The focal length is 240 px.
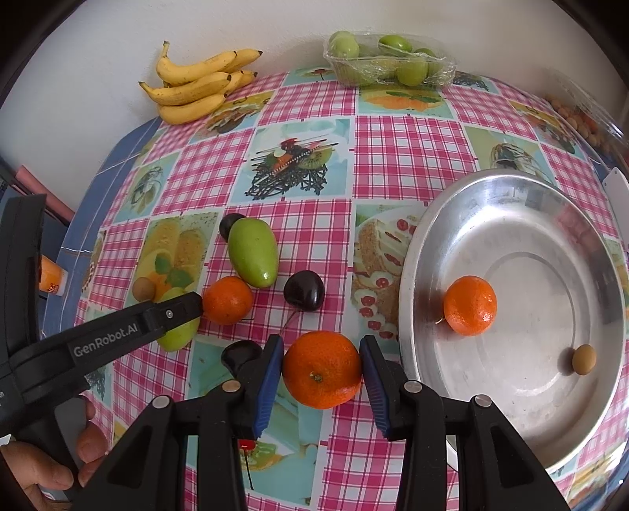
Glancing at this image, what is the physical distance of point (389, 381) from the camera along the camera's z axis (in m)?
0.081

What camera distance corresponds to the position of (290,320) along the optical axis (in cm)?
16.8

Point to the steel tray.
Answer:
(523, 196)

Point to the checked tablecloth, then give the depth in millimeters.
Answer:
(393,157), 199 millimeters

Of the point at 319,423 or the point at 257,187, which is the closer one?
the point at 319,423

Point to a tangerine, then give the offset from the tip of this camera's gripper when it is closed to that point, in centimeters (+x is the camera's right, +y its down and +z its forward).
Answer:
[321, 370], offset (0.0, 0.5, -2.6)

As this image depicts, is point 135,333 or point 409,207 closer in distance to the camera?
point 135,333

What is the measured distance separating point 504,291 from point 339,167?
177mm

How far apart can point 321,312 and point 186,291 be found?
5.00 inches

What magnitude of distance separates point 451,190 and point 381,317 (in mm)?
100

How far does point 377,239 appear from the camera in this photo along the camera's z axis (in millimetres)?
175

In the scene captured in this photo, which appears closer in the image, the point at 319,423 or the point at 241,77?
the point at 319,423

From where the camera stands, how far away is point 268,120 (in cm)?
25.5

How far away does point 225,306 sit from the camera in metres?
0.153

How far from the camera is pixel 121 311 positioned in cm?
7.6

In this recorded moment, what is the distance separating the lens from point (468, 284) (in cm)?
12.3

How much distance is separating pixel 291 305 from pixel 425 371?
9.6cm

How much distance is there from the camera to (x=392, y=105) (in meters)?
0.225

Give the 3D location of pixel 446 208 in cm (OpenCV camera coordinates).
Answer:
(8.5, -4.6, 14.0)

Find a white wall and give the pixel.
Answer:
(98,59)

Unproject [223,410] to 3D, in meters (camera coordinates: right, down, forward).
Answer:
(-0.031, 0.043, 0.065)
